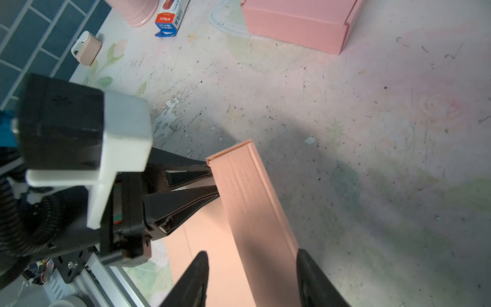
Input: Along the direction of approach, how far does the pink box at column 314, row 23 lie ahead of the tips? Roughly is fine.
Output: The pink box at column 314, row 23 is 8 in ahead.
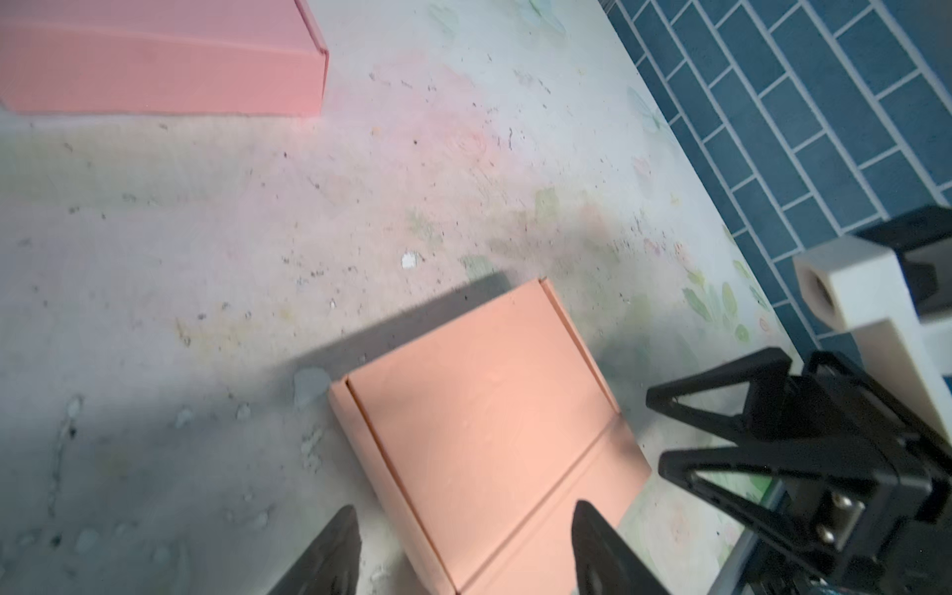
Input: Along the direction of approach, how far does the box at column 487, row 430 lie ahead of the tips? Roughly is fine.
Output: The box at column 487, row 430 is 3 in ahead.
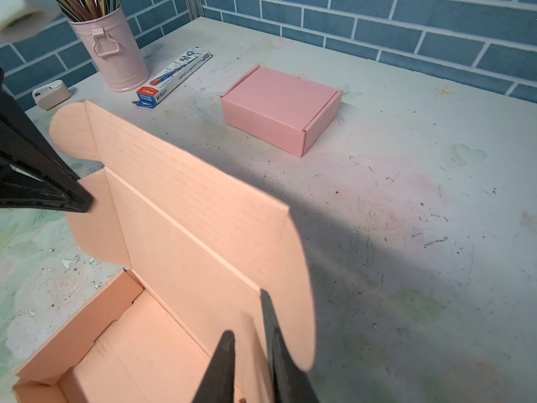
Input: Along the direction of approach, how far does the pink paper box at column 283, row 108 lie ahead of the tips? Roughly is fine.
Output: The pink paper box at column 283, row 108 is 11 in ahead.
